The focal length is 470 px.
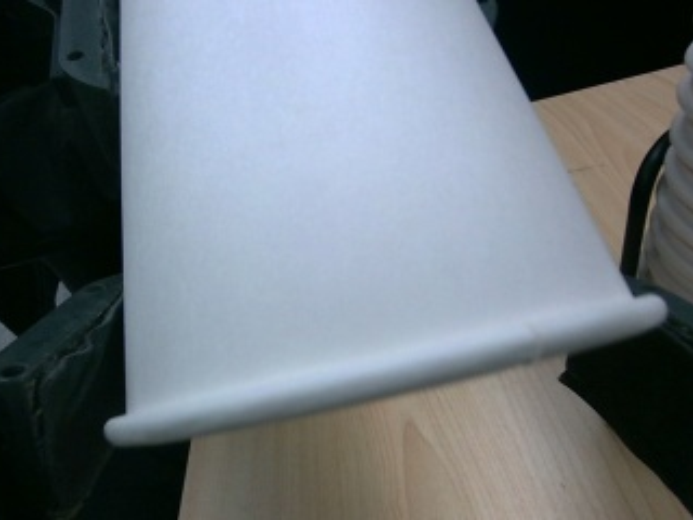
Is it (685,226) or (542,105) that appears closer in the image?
(685,226)

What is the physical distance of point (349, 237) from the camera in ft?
0.199

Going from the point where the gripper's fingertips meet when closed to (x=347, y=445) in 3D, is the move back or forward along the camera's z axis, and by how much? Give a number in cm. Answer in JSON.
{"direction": "forward", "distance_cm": 14.0}

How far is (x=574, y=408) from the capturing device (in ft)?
0.808

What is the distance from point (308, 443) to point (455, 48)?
23.2cm

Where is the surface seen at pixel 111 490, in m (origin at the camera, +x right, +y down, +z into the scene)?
(-0.134, 0.132, 0.259)

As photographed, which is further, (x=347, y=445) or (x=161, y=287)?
(x=347, y=445)

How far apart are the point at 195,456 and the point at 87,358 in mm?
228

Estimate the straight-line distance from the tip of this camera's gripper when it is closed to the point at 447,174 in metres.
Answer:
0.053

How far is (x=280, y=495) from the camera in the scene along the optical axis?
0.238 meters

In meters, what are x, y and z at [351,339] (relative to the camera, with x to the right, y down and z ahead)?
(0.001, 0.010, 0.058)

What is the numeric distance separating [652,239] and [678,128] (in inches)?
1.75

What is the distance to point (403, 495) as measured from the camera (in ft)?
0.745

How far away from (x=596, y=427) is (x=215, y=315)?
0.238 meters

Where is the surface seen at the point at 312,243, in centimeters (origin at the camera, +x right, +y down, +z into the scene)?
(-0.4, -0.2, 6.0)

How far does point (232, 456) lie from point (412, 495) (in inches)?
4.00

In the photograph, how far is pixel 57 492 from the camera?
0.062 metres

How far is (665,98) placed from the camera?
46.4 centimetres

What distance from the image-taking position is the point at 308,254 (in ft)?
0.196

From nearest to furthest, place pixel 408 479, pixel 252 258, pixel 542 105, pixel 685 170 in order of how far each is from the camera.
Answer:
1. pixel 252 258
2. pixel 685 170
3. pixel 408 479
4. pixel 542 105

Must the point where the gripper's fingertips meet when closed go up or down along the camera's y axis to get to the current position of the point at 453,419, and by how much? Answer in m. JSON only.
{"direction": "down", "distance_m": 0.077}

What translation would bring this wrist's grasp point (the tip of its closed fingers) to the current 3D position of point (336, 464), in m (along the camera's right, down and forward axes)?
(-0.008, 0.099, 0.133)

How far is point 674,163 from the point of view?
0.555 ft

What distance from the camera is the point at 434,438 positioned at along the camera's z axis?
247 mm

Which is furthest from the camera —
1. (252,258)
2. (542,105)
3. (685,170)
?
(542,105)

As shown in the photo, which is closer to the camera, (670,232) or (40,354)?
(40,354)
